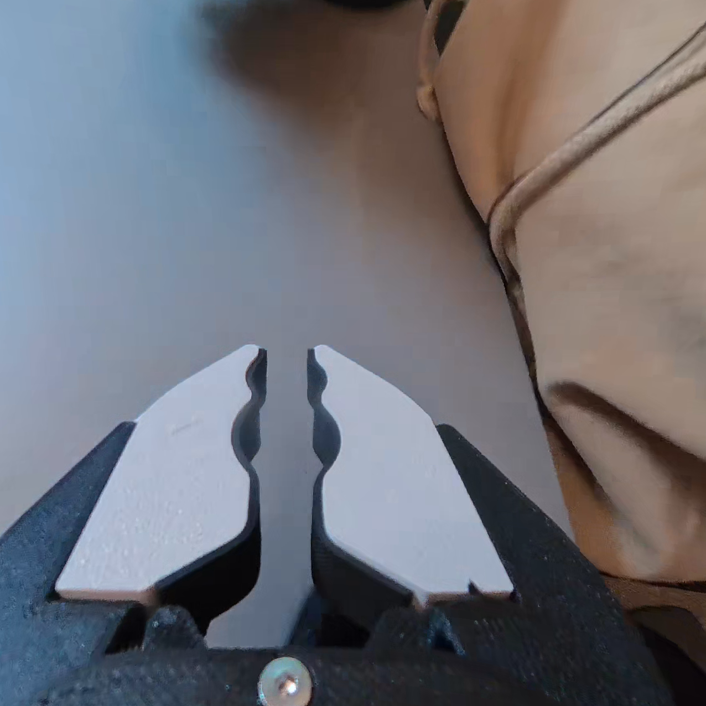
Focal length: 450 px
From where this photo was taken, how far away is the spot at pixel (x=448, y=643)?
0.060 metres
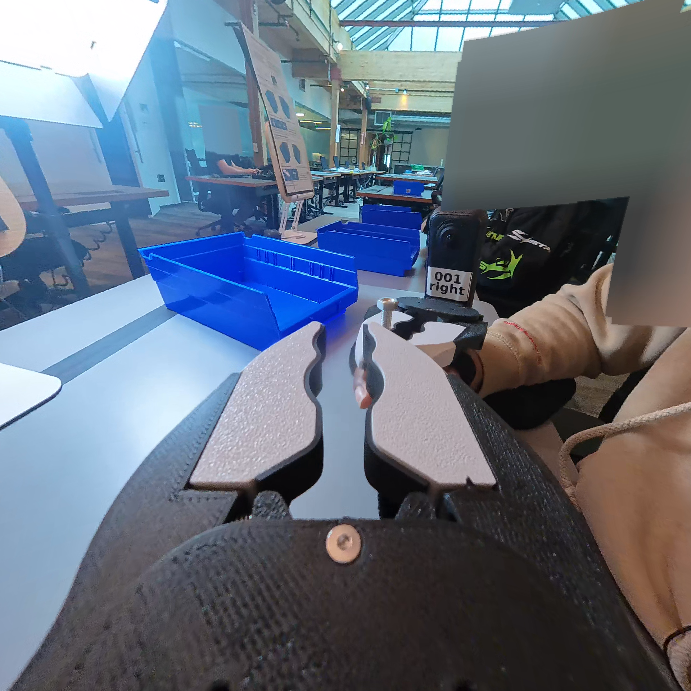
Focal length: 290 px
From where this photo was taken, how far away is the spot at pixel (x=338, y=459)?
0.275 metres
